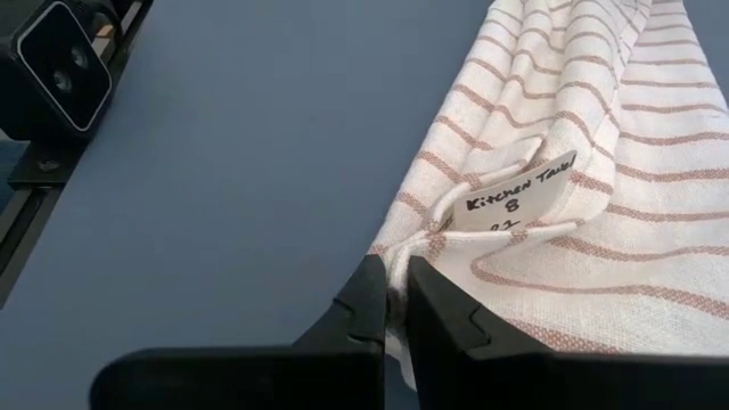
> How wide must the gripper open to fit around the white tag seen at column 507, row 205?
I'd estimate 1.9 cm.
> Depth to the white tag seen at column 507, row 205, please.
Approximately 14.6 cm.
